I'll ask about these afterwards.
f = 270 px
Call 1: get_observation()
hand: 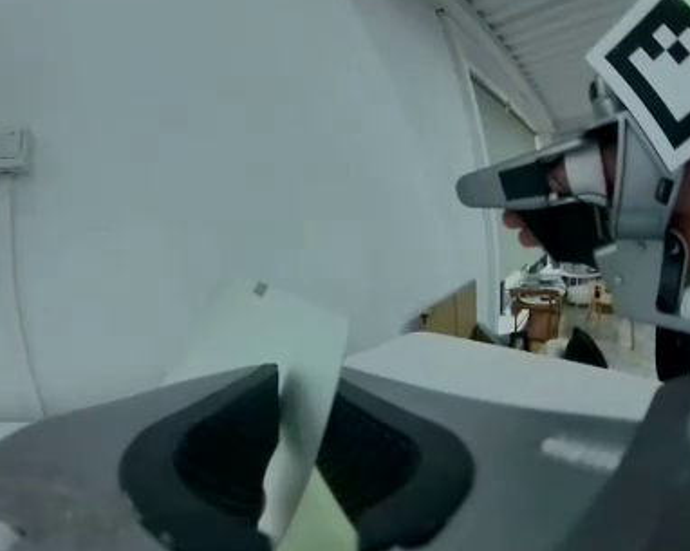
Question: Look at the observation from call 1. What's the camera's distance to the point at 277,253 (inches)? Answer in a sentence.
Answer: The camera is separated from the point at 277,253 by 24.8 inches.

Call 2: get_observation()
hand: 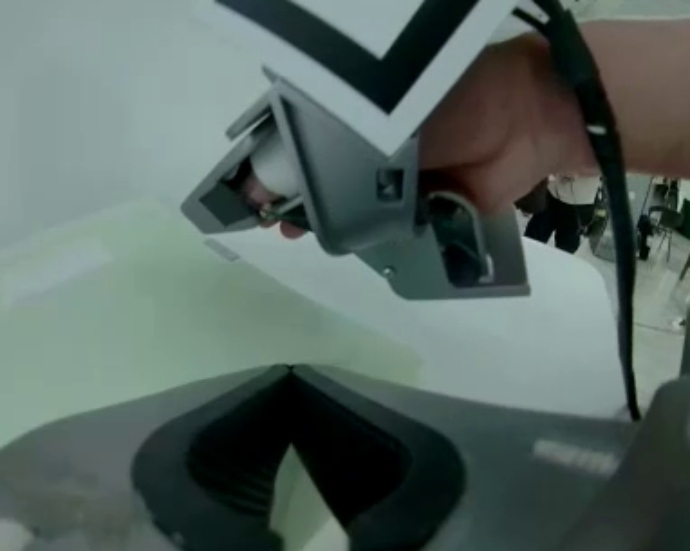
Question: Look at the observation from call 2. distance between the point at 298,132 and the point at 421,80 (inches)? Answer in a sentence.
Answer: Measured in 3D, the distance from the point at 298,132 to the point at 421,80 is 1.6 inches.

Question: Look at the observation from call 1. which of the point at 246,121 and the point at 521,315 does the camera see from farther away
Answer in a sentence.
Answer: Between the point at 246,121 and the point at 521,315, the more distant from the lens is the point at 521,315.

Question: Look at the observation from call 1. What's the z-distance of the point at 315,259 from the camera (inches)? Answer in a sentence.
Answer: The scene depth at the point at 315,259 is 27.8 inches.

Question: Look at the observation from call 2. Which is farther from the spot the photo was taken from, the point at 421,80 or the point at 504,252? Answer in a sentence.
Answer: Of the pair the point at 421,80 and the point at 504,252, the one farther out is the point at 504,252.

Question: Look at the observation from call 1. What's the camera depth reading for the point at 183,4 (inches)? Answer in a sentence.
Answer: The point at 183,4 lies at roughly 15.0 inches from the camera.

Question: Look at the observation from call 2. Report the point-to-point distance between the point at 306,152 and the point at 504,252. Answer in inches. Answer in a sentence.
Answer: The distance separating the point at 306,152 and the point at 504,252 is roughly 4.5 inches.

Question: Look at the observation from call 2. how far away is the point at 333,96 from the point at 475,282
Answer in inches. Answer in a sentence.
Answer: The vector from the point at 475,282 to the point at 333,96 has a length of 4.2 inches.

